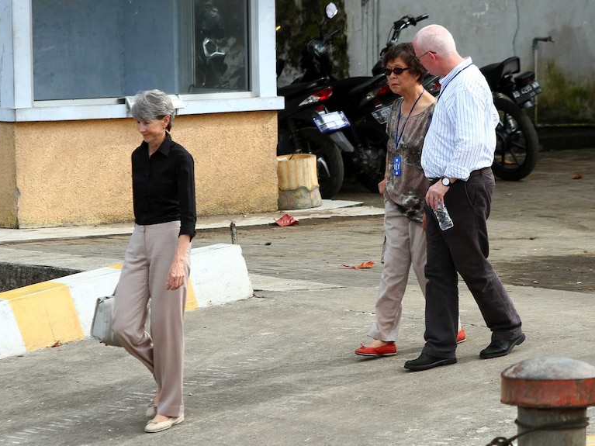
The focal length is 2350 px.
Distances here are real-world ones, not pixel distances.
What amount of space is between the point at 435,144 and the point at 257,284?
496 centimetres

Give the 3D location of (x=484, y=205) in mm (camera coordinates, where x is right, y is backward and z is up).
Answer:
(889, -11175, 81)

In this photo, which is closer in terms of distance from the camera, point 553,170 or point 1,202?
point 1,202

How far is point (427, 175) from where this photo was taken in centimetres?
1127

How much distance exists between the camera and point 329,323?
13710 millimetres

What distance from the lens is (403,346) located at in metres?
12.6

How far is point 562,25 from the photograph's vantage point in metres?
35.2

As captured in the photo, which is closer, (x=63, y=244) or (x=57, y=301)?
(x=57, y=301)

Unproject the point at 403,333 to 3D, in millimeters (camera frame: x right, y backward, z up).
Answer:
(590, -13153, -616)

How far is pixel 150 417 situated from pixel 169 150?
123cm

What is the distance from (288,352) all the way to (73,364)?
1161mm

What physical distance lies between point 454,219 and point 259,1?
12.2 meters

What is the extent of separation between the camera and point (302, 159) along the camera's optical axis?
23609mm

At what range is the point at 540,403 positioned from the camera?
262 inches

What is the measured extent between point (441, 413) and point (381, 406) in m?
0.49

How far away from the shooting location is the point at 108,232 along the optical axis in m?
20.9

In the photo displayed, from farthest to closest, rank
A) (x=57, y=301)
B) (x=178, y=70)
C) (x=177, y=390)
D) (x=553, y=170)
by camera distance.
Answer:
1. (x=553, y=170)
2. (x=178, y=70)
3. (x=57, y=301)
4. (x=177, y=390)

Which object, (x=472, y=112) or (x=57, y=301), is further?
(x=57, y=301)

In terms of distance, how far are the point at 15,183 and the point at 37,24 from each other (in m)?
1.74

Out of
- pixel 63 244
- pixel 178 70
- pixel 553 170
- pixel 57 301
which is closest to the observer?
pixel 57 301

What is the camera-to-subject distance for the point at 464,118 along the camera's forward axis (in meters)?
10.9

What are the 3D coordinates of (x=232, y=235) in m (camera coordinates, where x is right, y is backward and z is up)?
(-0.46, -16.77, -0.09)

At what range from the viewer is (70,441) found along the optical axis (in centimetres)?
1022
